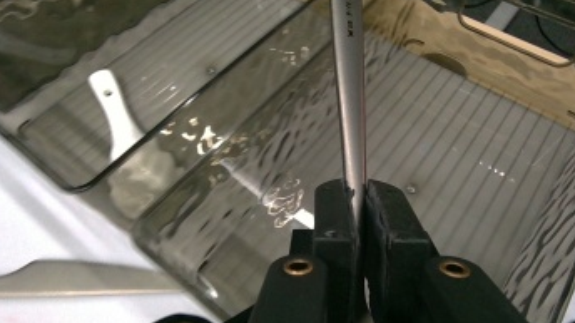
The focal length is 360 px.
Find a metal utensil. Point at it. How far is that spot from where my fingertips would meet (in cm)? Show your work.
Where the fingertips would meet: pixel (347, 203), depth ≈ 11.2 cm
Metal utensil: pixel (49, 278), depth ≈ 20.9 cm
Ahead = object depth - fingertip depth = 20.9 - 11.2 = 9.7 cm
Right of the fingertips ≈ -16.5 cm
Down from the fingertips ≈ 4.9 cm
Total distance = √(ahead² + right² + down²) = √(9.7² + (-16.5)² + 4.9²) = 19.8 cm
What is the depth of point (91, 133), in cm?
26.3
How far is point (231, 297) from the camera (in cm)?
20.7
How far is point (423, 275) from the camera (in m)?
0.070
